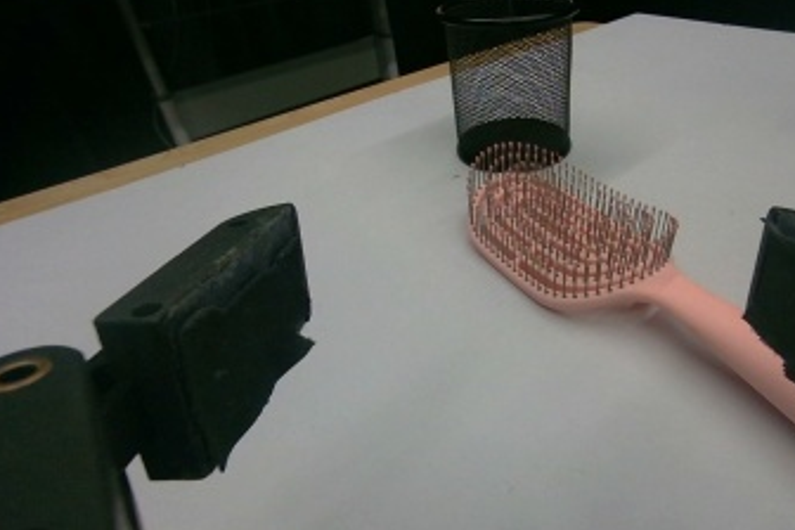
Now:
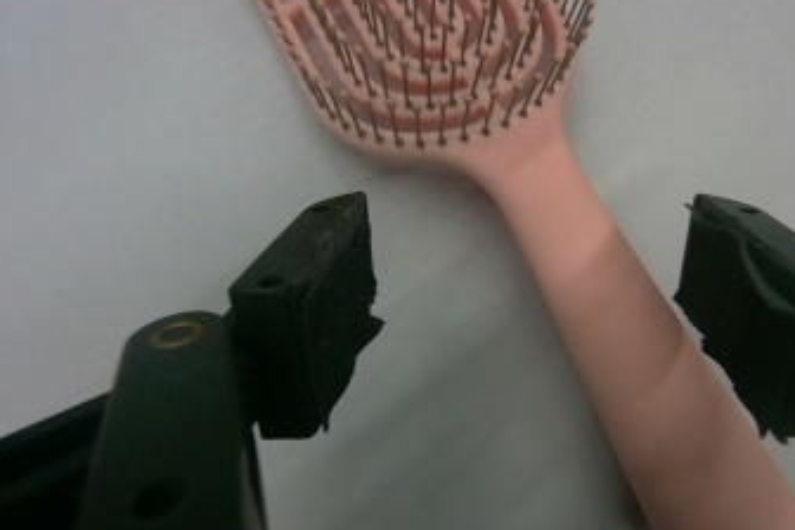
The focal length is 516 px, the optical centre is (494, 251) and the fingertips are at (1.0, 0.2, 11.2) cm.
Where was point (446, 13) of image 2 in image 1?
[598, 247]
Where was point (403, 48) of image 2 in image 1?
[582, 262]
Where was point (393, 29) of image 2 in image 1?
[574, 257]
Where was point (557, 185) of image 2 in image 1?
[691, 294]
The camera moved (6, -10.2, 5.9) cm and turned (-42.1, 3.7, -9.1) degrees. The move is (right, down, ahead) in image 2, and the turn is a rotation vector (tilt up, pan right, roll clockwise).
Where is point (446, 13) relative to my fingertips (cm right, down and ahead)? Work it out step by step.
Same point in image 1: (598, 247)
Lens distortion: small
Without the rotation = (598, 247) rotated by (42.1, -3.7, 9.1) degrees = (628, -193)
Parallax in y = -193 - 13 = -206 px
Pixels from centre = -193 - 251 = -444 px
Depth = (focal length * move down - pixels from centre * move ahead) / parallax = (516 * (-10.2) - (-444) * 5.9) / (-206) = (-5263.2 - (-2619.6)) / (-206) = -2643.6 / (-206) = 12.8 cm
Right of the camera = (x - centre x) * depth / focal length = (446 - 494) * 12.8 / 516 = -1.2 cm
Down from the camera = (y - centre y) * depth / focal length = (13 - 251) * 12.8 / 516 = -5.9 cm
From the fingertips = (right, down, depth) - fingertips = (-1.2, -5.9, 12.8) - (1.0, 0.2, 11.2) = (-2.2, -6.1, 1.6) cm
Between the fingers? no
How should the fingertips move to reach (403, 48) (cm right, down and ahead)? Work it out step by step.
Same point in image 1: (582, 262)
Lens distortion: small
Without the rotation = (582, 262) rotated by (42.1, -3.7, 9.1) degrees = (602, -173)
Parallax in y = -173 - 48 = -221 px
Pixels from centre = -173 - 251 = -424 px
Depth = (focal length * move down - pixels from centre * move ahead) / parallax = (516 * (-10.2) - (-424) * 5.9) / (-221) = (-5263.2 - (-2501.6)) / (-221) = -2761.6 / (-221) = 12.5 cm
Right of the camera = (x - centre x) * depth / focal length = (403 - 494) * 12.5 / 516 = -2.2 cm
Down from the camera = (y - centre y) * depth / focal length = (48 - 251) * 12.5 / 516 = -4.9 cm
From the fingertips = (right, down, depth) - fingertips = (-2.2, -4.9, 12.5) - (1.0, 0.2, 11.2) = (-3.2, -5.1, 1.3) cm
Between the fingers? no
